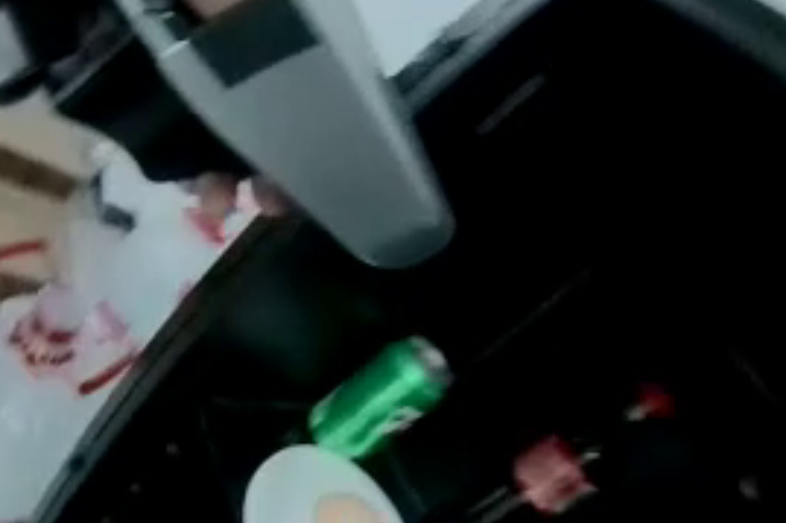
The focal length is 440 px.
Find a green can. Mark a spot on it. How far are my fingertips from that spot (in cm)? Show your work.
Where the fingertips would meet: pixel (394, 516), depth ≈ 10.7 cm
Green can: pixel (375, 395), depth ≈ 34.4 cm
Ahead = object depth − fingertip depth = 34.4 − 10.7 = 23.7 cm
Right of the fingertips ≈ -3.0 cm
Down from the fingertips ≈ 1.6 cm
Straight-line distance = √(ahead² + right² + down²) = √(23.7² + (-3.0)² + 1.6²) = 23.9 cm
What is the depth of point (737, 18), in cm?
14.1
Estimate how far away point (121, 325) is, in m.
0.83
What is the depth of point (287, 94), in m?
0.08
